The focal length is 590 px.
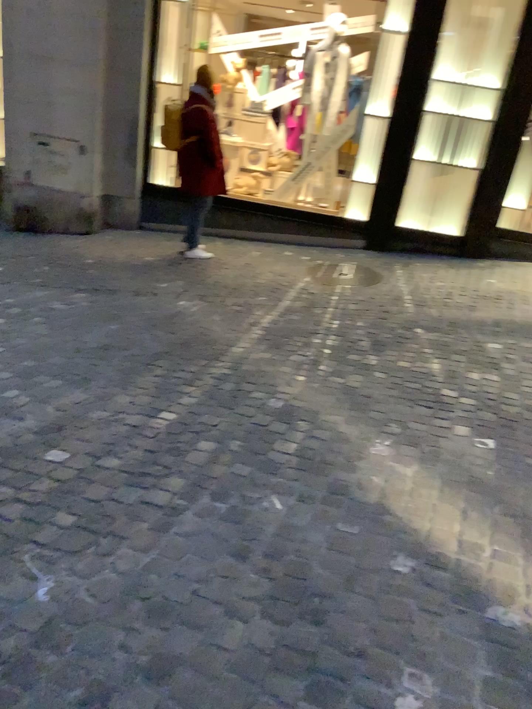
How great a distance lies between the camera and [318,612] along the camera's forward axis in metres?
1.70

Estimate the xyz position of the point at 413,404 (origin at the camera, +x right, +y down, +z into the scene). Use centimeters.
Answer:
(78, 30, 308)

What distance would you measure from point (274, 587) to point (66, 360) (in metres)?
2.10

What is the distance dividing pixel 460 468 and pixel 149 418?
1.43m

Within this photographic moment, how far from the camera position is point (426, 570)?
1896mm

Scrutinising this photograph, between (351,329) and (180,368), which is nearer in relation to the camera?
(180,368)

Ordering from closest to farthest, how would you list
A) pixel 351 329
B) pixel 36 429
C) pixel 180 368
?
pixel 36 429 → pixel 180 368 → pixel 351 329

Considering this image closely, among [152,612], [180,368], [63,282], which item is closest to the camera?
[152,612]

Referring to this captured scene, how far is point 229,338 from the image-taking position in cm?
391

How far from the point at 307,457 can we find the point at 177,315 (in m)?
2.04

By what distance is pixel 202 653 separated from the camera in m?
1.55

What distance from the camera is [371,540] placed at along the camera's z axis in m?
2.02

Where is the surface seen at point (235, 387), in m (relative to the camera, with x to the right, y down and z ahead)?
(-0.16, 0.22, 3.18)

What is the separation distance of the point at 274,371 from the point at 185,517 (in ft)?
4.74

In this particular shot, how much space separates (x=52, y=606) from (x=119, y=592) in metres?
0.19

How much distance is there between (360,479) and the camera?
7.83 feet

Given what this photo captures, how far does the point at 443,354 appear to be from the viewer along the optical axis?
12.6 feet

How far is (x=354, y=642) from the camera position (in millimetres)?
1607

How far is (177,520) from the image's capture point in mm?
2068

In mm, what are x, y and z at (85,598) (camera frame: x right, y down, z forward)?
(-520, 731, 1702)

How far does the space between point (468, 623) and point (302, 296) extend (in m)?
3.51

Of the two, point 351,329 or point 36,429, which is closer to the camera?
point 36,429
